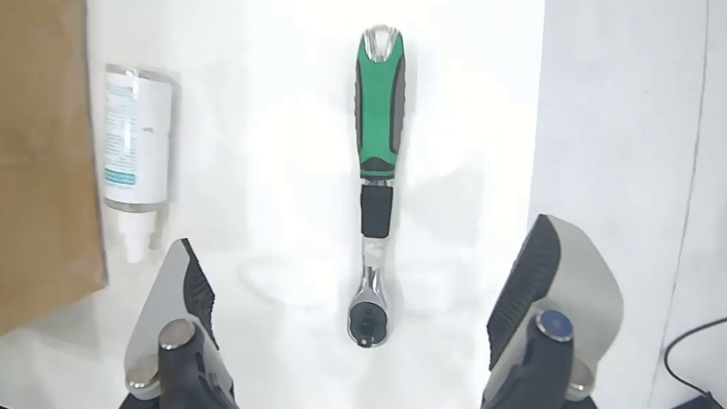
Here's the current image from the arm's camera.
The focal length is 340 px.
**Is pulling the white bottle at (137, 96) to the right in the photo a way to move it away from the green handle?**
No

**To tow the white bottle at (137, 96) farther from the green handle, which way should the robot drag it, left or right?**
Left

